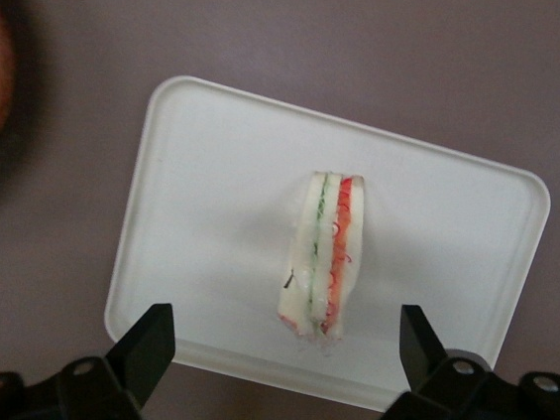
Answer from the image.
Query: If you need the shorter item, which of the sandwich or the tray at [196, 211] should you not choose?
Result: the tray
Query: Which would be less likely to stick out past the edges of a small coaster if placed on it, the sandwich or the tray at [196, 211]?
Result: the sandwich
